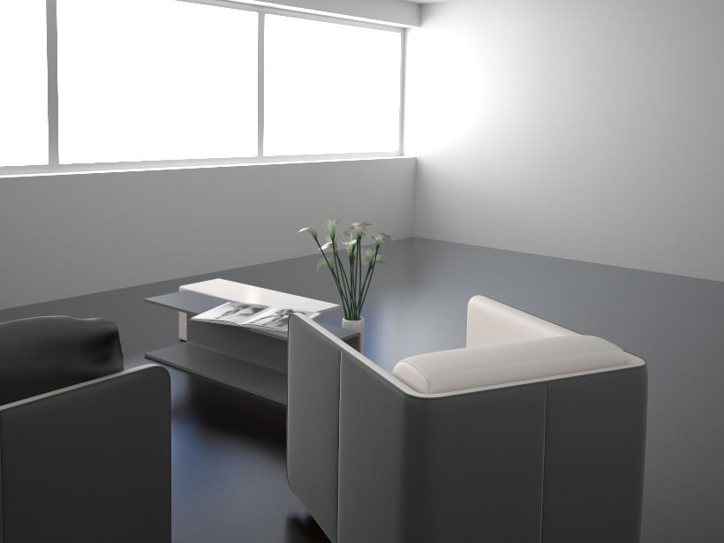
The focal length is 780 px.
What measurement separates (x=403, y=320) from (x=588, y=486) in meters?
2.99

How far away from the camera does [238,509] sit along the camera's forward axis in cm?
271

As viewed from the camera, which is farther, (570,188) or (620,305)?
(570,188)

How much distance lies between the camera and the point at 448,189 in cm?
812

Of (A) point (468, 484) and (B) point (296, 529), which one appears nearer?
(A) point (468, 484)

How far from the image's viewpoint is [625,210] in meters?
6.91

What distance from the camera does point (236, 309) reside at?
398 cm

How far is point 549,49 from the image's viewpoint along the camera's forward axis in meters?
7.13

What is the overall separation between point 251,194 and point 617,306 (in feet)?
10.2

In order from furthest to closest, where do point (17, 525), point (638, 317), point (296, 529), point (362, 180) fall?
1. point (362, 180)
2. point (638, 317)
3. point (296, 529)
4. point (17, 525)

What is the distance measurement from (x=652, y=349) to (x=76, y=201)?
3897 millimetres

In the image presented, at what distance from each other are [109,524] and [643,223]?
5801 millimetres

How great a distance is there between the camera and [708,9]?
6.17 meters

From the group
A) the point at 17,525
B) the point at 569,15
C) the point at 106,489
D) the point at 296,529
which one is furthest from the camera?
the point at 569,15

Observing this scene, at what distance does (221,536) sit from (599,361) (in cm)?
129

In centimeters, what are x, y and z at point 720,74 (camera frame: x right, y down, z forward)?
(292, -160, 620)

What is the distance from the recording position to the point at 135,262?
5894mm

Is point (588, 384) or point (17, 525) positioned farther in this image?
point (588, 384)

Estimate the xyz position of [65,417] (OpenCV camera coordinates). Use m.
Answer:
(-0.70, 0.34, 1.89)

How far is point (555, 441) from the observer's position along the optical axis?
206 cm

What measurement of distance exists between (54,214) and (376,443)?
13.2ft

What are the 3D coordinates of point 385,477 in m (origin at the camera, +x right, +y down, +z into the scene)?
(0.06, 0.51, 2.03)

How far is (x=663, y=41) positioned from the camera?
6444mm
